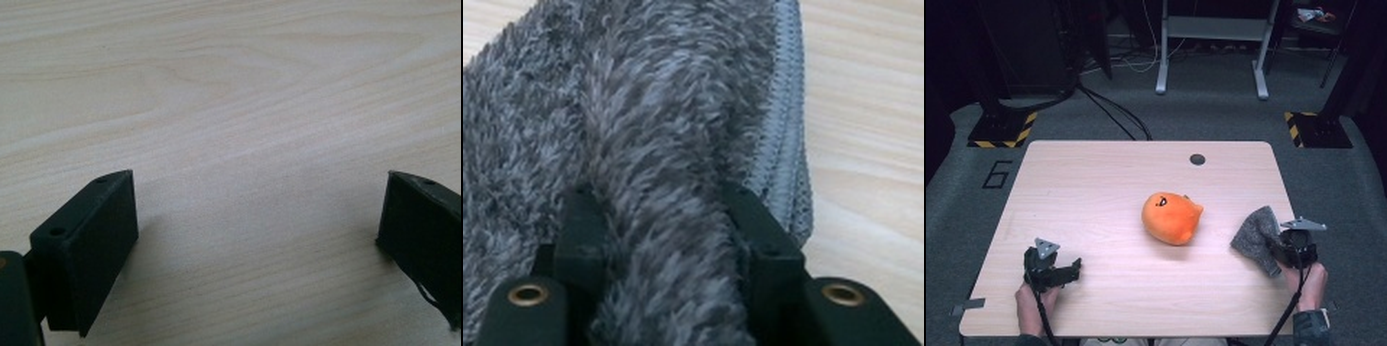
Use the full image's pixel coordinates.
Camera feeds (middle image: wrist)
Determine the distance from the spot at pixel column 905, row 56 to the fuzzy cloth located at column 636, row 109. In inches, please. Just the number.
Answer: 6.3
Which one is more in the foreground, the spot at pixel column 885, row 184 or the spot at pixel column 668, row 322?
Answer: spot at pixel column 668, row 322
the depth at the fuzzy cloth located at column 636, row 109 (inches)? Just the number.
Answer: 3.7
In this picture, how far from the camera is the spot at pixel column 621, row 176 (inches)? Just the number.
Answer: 3.5
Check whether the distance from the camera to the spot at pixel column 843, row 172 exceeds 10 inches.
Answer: No.
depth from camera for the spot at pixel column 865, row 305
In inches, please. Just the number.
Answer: 2.9
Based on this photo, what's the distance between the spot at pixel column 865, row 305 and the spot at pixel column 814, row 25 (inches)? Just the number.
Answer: 6.6
